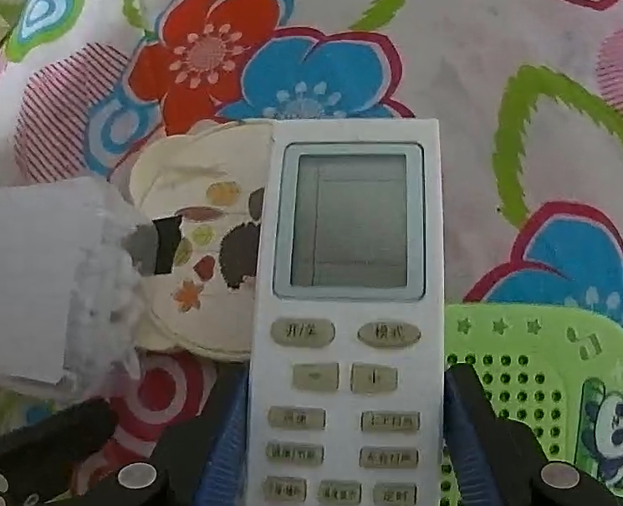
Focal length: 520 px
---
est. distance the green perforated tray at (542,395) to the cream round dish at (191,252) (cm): 10
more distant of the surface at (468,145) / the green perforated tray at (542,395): surface at (468,145)
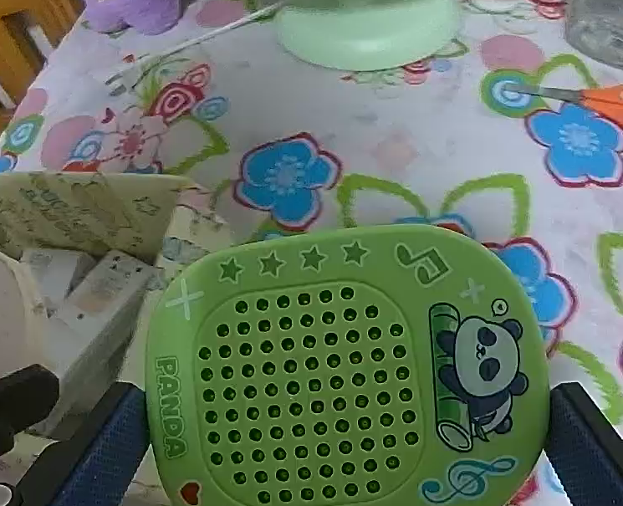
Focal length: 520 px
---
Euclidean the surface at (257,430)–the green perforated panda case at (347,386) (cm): 2
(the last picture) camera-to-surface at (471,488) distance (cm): 10
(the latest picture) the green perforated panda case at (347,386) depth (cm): 11
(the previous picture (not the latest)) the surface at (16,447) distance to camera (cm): 10
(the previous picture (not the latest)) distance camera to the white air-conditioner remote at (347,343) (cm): 11
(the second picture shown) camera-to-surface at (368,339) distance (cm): 11
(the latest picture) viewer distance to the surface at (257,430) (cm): 11
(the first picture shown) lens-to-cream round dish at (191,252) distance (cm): 15
